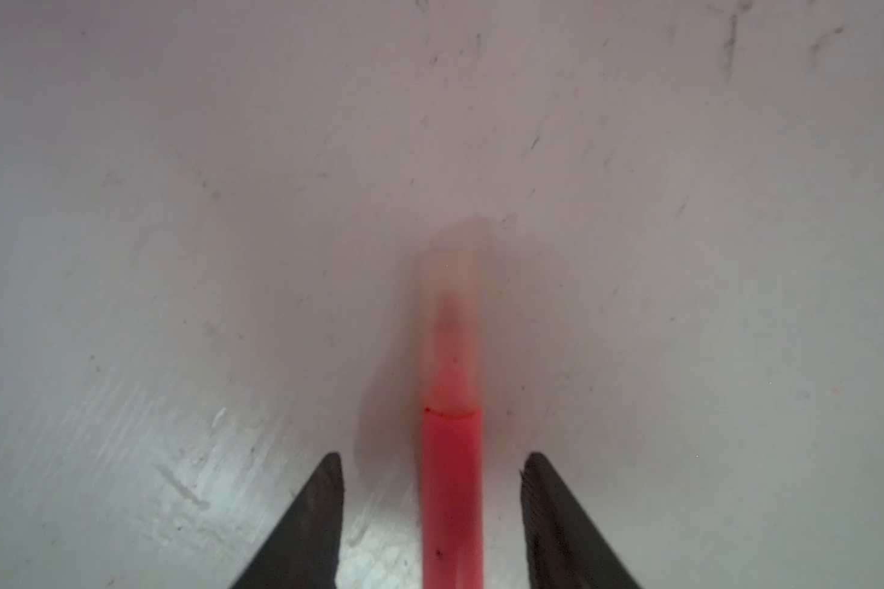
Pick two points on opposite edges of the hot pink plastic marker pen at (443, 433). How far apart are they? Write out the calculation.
Actual size ≈ 1.4 cm
Opposite edges: (421, 434), (480, 433)
Size in pixels = √((480 - 421)² + (434 - 433)²) = 59 px
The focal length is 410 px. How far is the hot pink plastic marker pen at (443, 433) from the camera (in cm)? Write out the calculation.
Distance = focal length · actual size / size in pixels = 410 · 1.4 / 59 = 9.7 cm
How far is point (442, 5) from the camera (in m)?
0.107
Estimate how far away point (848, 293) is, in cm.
11.3
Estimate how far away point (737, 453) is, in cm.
11.1
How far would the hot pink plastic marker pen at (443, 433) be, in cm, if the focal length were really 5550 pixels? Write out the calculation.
Distance = focal length · actual size / size in pixels = 5550 · 1.4 / 59 = 131.7 cm
